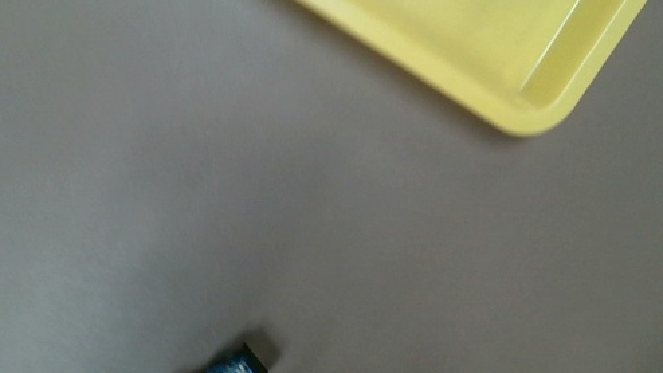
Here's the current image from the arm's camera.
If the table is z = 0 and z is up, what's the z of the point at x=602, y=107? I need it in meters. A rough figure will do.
It's 0.00 m up.
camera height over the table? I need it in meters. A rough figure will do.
It's 0.35 m up.
